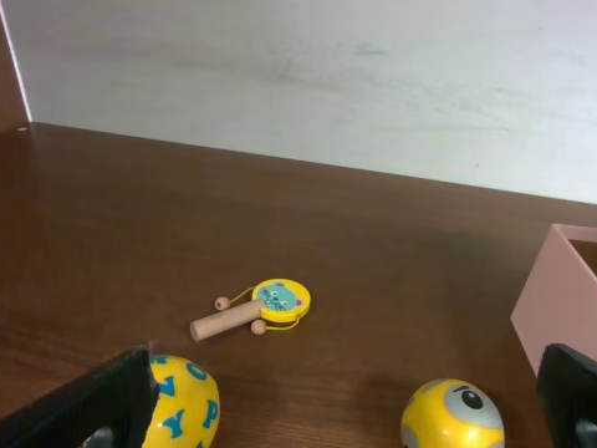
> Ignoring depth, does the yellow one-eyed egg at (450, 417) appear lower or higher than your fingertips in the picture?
lower
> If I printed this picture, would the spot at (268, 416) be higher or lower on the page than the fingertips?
lower
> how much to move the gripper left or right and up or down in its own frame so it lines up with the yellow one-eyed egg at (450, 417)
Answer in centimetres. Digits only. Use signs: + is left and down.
-5.4, 11.5
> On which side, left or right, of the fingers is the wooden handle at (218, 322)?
left
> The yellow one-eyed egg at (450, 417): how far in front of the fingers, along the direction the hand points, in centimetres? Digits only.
7.8
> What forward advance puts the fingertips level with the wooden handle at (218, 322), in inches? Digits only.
6.7
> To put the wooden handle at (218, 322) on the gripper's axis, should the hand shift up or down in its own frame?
down
